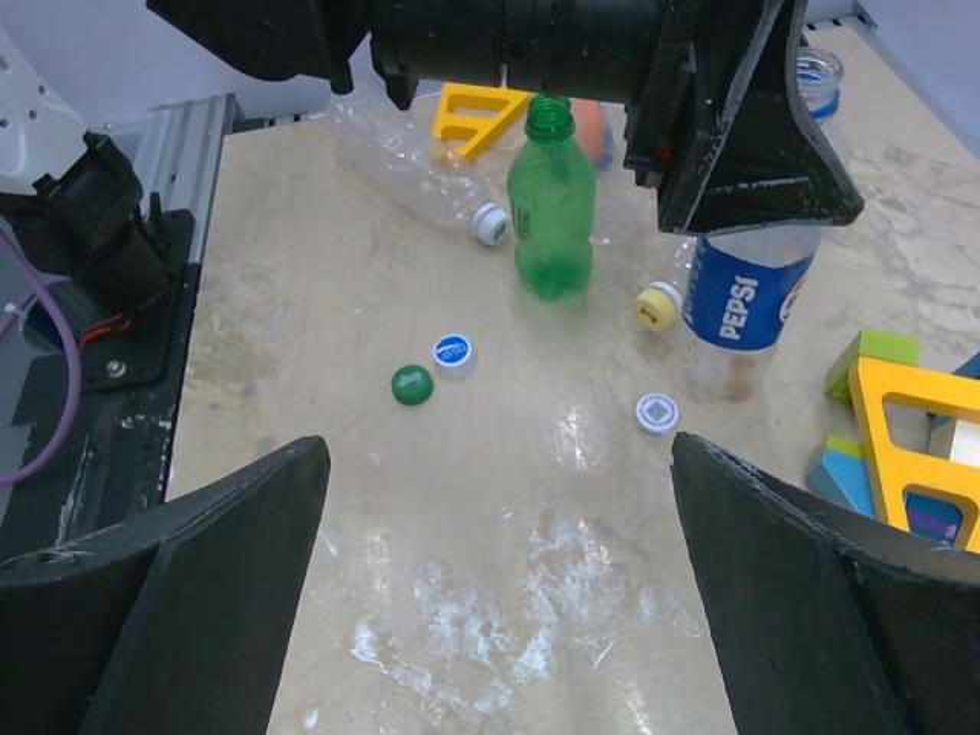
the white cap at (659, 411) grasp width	3 cm.
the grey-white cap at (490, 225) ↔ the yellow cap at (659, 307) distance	16 cm.
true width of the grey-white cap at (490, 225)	3 cm.
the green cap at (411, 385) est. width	3 cm.
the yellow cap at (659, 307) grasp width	3 cm.
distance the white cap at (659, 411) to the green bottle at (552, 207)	15 cm.
